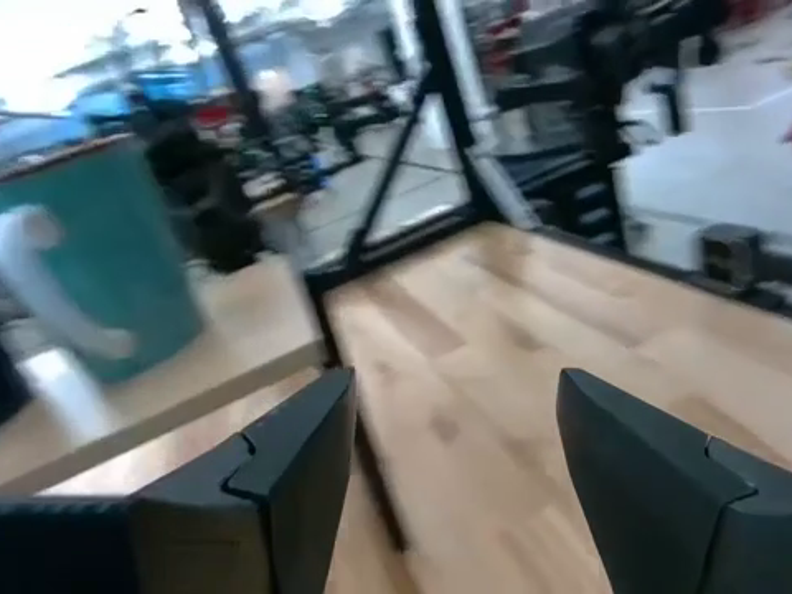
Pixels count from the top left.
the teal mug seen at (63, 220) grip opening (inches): 3
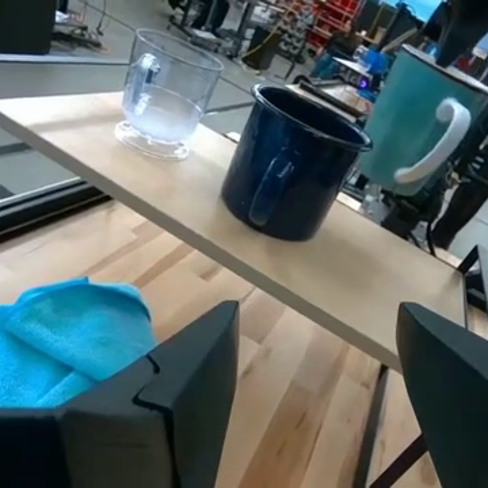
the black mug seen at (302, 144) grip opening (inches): 3
